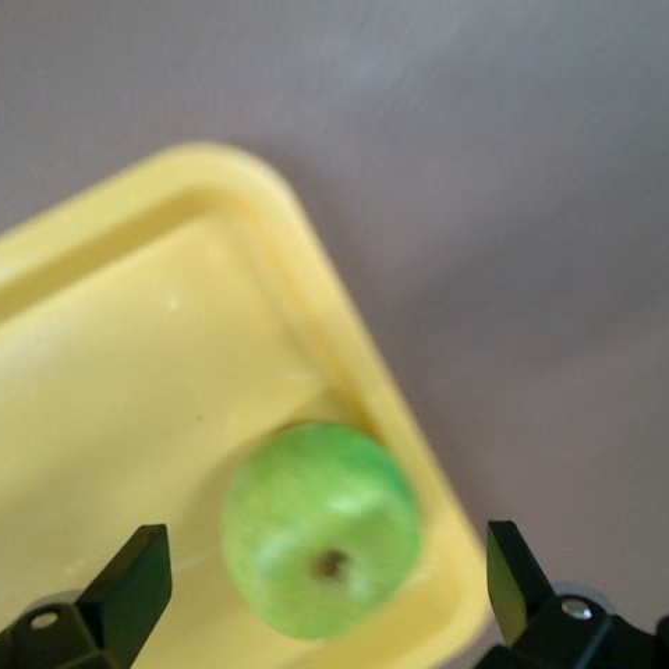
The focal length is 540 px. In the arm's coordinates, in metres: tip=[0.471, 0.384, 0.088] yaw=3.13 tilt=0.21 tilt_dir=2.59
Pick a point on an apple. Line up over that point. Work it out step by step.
Apple: pixel (322, 535)
Where the gripper would land: (314, 470)
Offset right in the image ≈ 0.000 m
Offset up in the image ≈ -0.018 m
Image right, in the arm's axes = (cos(yaw), sin(yaw)) = (cos(3.13), sin(3.13)) = (-1.000, 0.012)
Image up, in the arm's axes = (-sin(yaw), cos(yaw)) = (-0.012, -1.000)
Move = offset right × image right + offset up × image up = 0.000 × (-1.000, 0.012) + (-0.018) × (-0.012, -1.000) = (0.000, 0.018) m
New position = tip + move = (0.471, 0.384) + (0.000, 0.018) = (0.471, 0.402) m
Distance to move = √(0.000² + 0.018²) = 0.018 m
Lined up already (within 0.02 m)? 0.018 < 0.02, so yes
